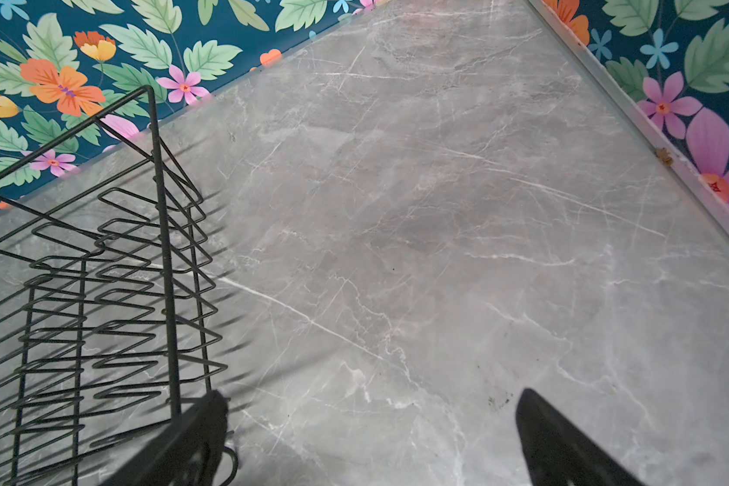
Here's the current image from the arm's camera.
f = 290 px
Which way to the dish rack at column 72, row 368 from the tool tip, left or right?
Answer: Left
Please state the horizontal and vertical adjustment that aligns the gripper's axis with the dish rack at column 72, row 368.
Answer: 33.4 cm left / 18.4 cm down
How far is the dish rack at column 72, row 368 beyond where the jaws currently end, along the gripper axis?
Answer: 17.2 cm
